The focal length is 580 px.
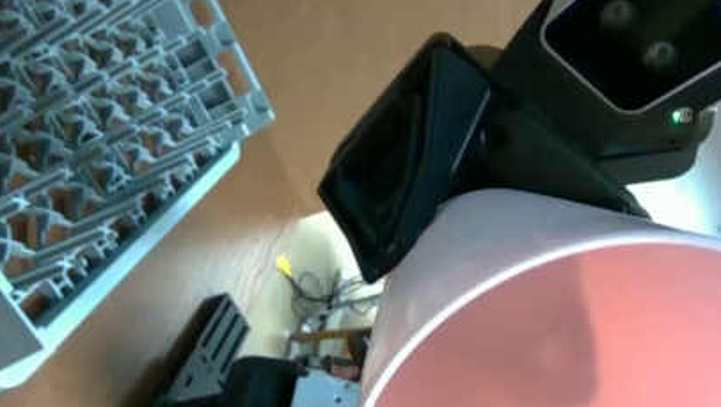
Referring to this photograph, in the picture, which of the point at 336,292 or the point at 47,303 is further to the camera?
the point at 336,292

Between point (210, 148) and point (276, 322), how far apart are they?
1.837m

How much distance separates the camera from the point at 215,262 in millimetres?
726

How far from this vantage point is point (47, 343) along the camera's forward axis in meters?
0.353

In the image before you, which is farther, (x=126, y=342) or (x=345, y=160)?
(x=126, y=342)

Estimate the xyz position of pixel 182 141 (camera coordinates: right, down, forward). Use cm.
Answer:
(-21.7, -7.5, 68.9)

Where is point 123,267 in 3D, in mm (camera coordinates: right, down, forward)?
(-228, 61, 532)

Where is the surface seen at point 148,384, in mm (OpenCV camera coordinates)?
(-214, 183, 553)

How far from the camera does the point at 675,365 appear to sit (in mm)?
136

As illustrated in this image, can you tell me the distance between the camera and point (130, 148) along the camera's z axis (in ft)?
1.996

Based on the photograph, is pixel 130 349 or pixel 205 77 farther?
pixel 205 77

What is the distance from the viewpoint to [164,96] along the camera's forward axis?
70.1 cm

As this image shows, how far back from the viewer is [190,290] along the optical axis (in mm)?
663

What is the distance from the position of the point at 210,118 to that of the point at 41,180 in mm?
342

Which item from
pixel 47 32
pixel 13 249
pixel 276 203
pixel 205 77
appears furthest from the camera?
pixel 276 203

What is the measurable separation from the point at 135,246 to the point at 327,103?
0.450 metres

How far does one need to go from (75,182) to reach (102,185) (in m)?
0.046

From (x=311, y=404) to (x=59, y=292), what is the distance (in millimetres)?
237

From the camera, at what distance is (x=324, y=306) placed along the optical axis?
2884 mm

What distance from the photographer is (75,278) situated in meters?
0.495

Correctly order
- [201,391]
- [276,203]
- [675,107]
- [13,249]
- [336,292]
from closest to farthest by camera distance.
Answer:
1. [675,107]
2. [13,249]
3. [201,391]
4. [276,203]
5. [336,292]

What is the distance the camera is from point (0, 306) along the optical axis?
1.114 feet

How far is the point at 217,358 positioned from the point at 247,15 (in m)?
0.520
